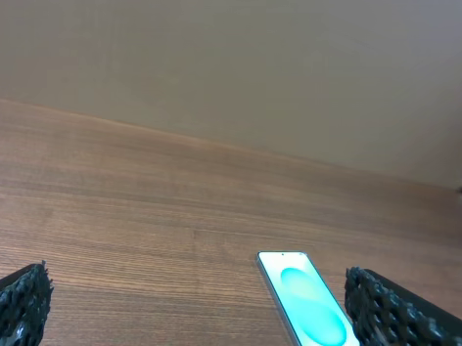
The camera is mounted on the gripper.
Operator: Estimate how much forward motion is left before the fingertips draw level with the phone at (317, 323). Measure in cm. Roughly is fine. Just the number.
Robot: 14
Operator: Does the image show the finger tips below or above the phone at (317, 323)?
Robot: above
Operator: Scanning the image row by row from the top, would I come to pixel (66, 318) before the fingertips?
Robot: no
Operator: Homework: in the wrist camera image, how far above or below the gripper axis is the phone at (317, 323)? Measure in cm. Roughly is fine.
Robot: 20 down
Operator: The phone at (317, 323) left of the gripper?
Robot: no
